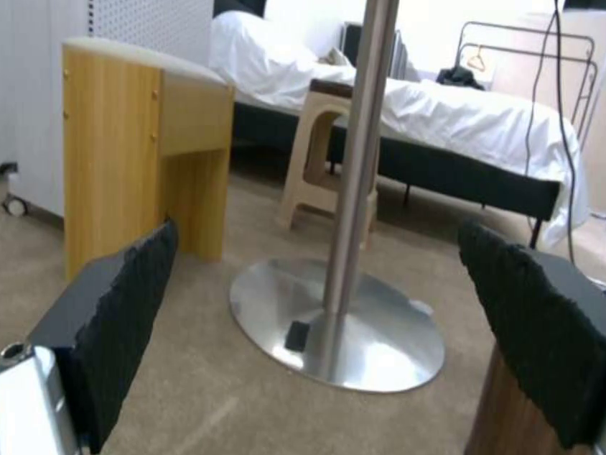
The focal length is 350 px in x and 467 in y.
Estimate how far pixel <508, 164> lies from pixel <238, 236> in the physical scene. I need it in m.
1.24
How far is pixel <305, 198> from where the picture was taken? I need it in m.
1.44
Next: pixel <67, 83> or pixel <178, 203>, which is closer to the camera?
pixel <67, 83>
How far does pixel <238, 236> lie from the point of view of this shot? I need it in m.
1.27
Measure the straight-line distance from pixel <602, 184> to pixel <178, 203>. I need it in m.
5.25
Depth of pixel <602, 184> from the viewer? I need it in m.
4.35
